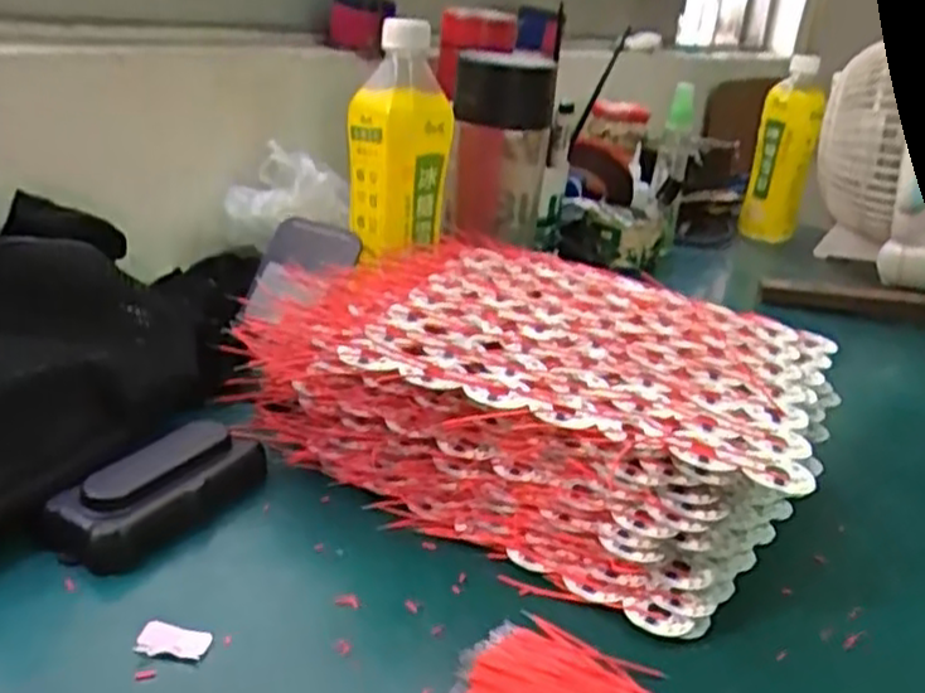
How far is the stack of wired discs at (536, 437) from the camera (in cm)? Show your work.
Endpoints: (237, 326), (794, 510)
True span ≈ 33.7 cm
Span in the image = √((794 - 237)² + (510 - 326)²) = 587 px
Focal length ≈ 880 px
Depth = focal length × true span / span in the image = 880 × 33.7 / 587 = 50.5 cm
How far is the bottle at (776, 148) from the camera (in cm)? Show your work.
Endpoints: (805, 54), (764, 242)
True span ≈ 22.0 cm
Span in the image = √((805 - 764)² + (242 - 54)²) = 192 px
Depth = focal length × true span / span in the image = 880 × 22.0 / 192 = 100.8 cm
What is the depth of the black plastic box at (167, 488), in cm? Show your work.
Endpoints: (59, 556), (256, 442)
True span ≈ 10.9 cm
Span in the image = √((256 - 59)² + (556 - 442)²) = 228 px
Depth = focal length × true span / span in the image = 880 × 10.9 / 228 = 42.1 cm
